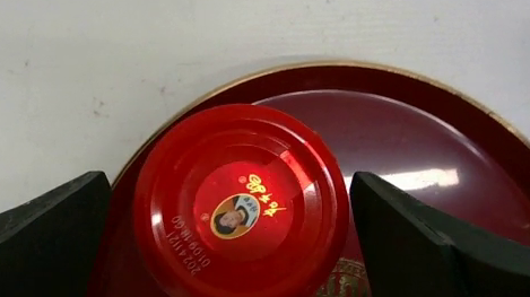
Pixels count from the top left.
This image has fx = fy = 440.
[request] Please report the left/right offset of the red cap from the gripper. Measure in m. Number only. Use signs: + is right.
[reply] +0.005
